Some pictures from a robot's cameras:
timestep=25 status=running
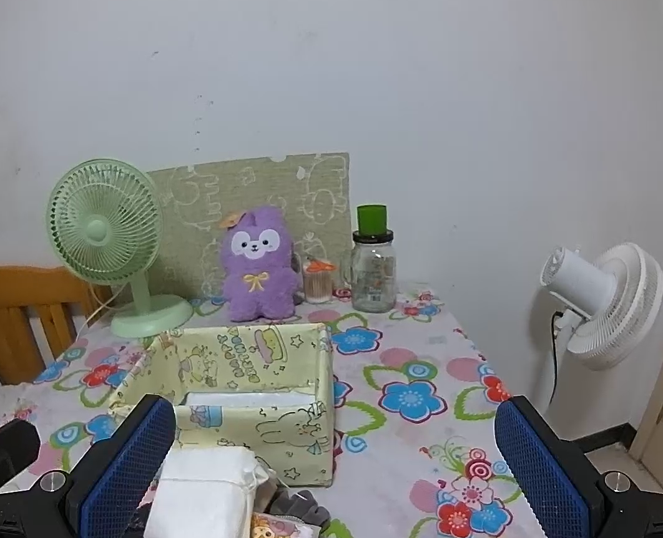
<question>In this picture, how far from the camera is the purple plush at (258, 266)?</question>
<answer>676 millimetres</answer>
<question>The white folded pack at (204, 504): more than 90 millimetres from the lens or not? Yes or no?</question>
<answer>Yes</answer>
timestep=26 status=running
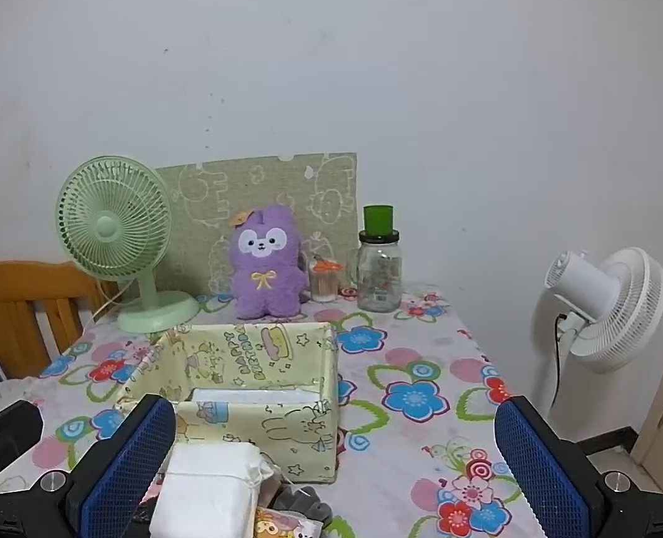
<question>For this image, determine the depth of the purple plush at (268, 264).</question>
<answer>684 millimetres</answer>
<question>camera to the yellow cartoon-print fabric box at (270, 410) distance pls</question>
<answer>287 millimetres</answer>
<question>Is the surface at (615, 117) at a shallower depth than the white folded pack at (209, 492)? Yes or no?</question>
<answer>No</answer>
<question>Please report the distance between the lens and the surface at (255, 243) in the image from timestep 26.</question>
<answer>703 millimetres</answer>
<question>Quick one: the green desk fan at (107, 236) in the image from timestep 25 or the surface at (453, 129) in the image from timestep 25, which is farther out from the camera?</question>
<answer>The surface at (453, 129) in the image from timestep 25</answer>
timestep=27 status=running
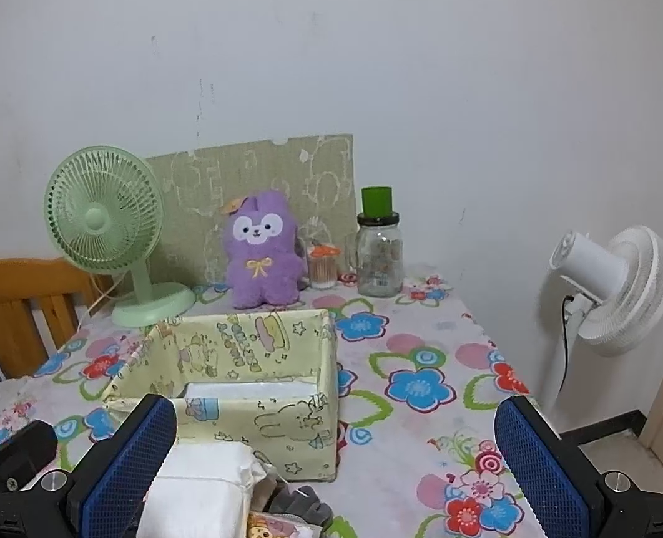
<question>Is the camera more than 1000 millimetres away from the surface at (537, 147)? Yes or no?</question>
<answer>No</answer>
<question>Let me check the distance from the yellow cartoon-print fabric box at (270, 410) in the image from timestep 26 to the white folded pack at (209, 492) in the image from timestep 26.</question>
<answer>84 millimetres</answer>
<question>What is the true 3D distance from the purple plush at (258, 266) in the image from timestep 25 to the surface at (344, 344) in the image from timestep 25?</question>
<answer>215 millimetres</answer>
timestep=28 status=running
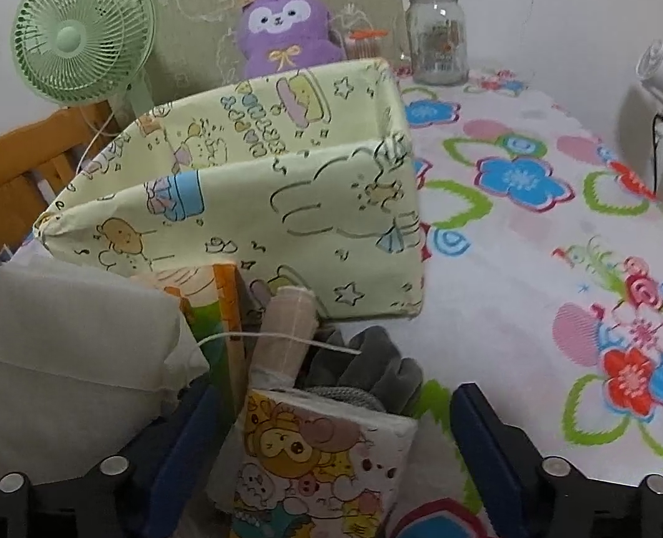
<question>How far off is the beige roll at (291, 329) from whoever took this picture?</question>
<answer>152 millimetres</answer>
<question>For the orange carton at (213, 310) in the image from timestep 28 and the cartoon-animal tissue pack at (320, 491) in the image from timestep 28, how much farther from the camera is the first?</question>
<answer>57 millimetres</answer>
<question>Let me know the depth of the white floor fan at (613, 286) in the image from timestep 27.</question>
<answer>615 millimetres</answer>
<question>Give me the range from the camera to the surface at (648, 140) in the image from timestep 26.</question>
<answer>733 millimetres</answer>
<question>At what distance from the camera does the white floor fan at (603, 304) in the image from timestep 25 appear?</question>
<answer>642 millimetres</answer>
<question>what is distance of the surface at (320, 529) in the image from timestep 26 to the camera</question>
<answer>223 millimetres</answer>
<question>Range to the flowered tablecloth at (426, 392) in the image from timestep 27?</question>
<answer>409 millimetres</answer>
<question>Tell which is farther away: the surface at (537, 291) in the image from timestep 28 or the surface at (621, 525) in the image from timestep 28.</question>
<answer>The surface at (537, 291) in the image from timestep 28</answer>
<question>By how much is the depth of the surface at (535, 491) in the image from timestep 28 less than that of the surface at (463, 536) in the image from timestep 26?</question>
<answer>183 millimetres</answer>
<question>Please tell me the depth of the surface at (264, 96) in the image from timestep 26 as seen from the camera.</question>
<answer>707 millimetres</answer>
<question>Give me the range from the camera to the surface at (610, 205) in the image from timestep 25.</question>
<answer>796 millimetres</answer>
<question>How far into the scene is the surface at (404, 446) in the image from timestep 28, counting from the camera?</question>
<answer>96 millimetres</answer>
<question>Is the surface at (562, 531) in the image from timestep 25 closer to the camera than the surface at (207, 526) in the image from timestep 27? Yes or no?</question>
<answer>Yes</answer>
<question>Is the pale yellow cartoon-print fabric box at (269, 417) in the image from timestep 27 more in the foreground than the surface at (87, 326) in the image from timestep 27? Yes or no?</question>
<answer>Yes</answer>
